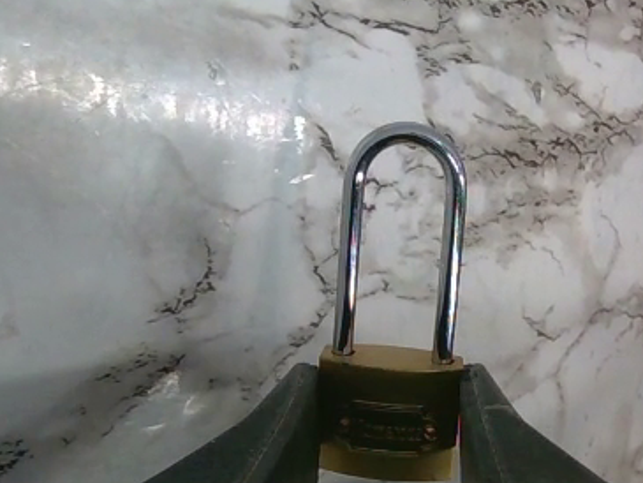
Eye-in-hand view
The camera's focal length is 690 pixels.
camera-nearest of the padlock at pixel [390, 422] and point [284, 334] ... padlock at pixel [390, 422]
camera-nearest of point [619, 92] and point [236, 337] ... point [236, 337]
camera-nearest of point [569, 390] and point [85, 136] ... point [85, 136]
3D distance between the padlock at pixel [390, 422] and point [85, 136] (centimeters) ... 8.2
lens-to-point [57, 78] distance (centimeters) ... 13.7
point [129, 274] camera distance (centimeters) ... 15.0
